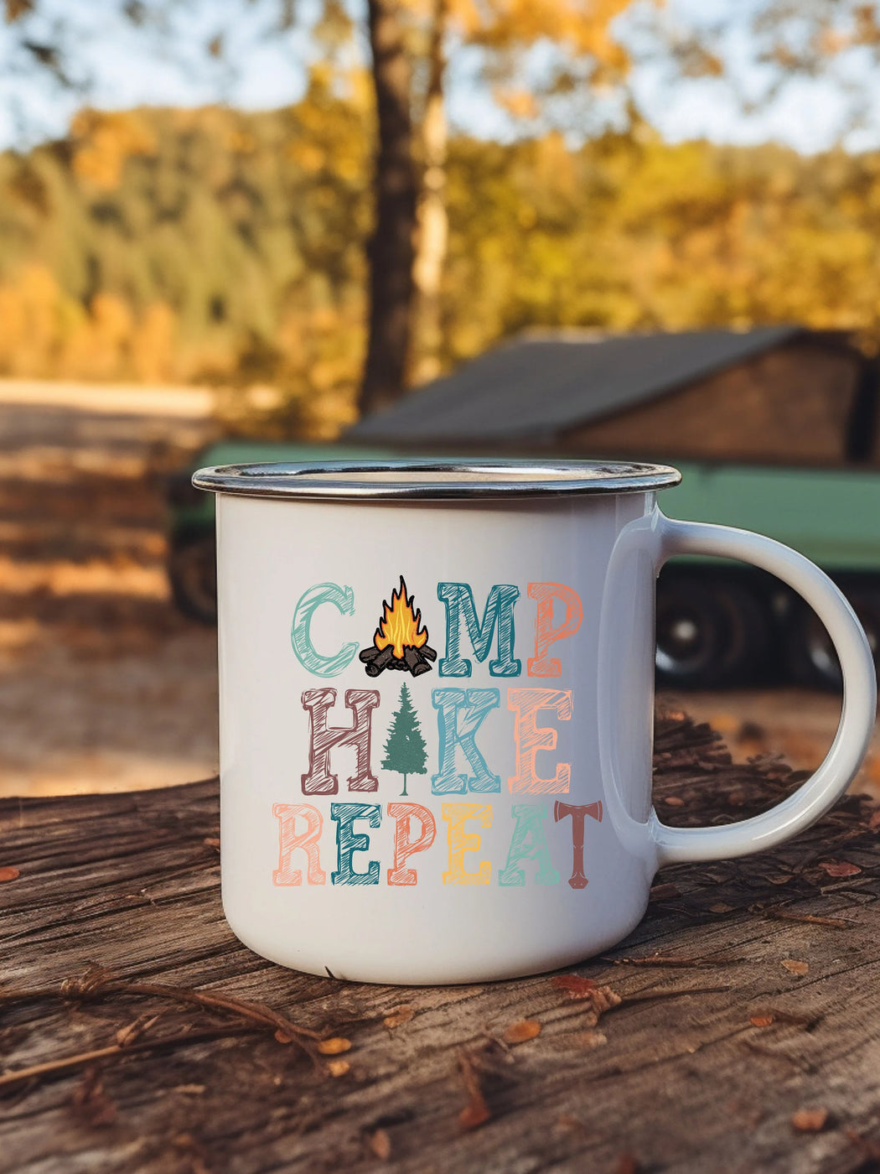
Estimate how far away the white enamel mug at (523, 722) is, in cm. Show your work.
Endpoints: (221, 718), (875, 718)
Actual span ≈ 11.0 cm
Apparent span = 875 − 221 = 654 px
Focal length ≈ 1370 px
Distance = focal length × actual span / apparent span = 1370 × 11.0 / 654 = 23.0 cm
